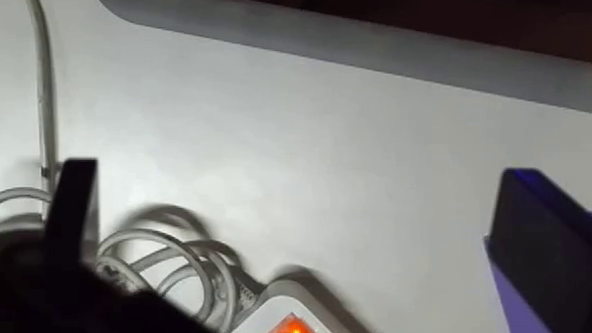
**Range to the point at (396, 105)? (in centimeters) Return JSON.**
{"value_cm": 57.8}

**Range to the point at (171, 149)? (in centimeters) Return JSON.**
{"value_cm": 59.2}

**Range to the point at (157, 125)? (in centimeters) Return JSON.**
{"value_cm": 58.8}

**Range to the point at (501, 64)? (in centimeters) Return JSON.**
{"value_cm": 57.6}

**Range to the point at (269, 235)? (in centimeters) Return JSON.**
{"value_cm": 60.4}

